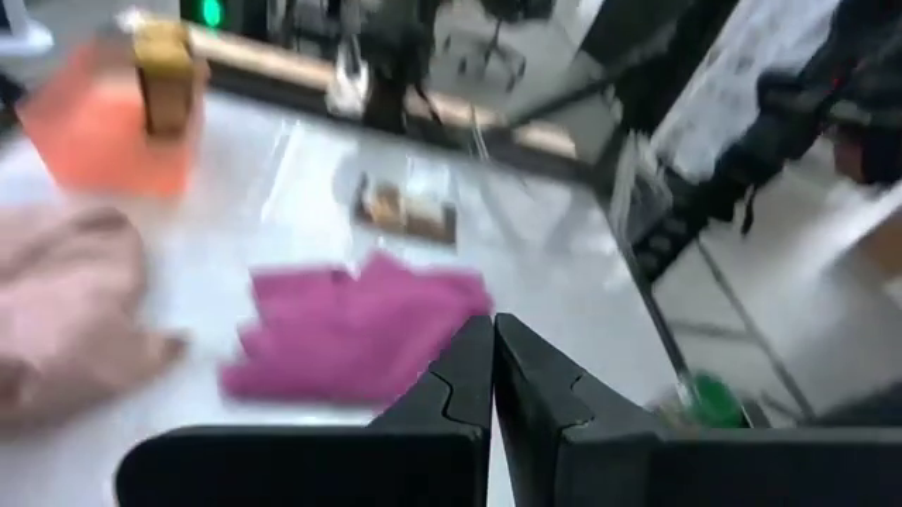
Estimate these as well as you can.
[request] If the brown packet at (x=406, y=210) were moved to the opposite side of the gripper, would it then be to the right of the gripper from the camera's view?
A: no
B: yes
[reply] B
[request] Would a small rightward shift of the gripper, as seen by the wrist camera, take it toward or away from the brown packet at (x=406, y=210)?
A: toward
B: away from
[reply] B
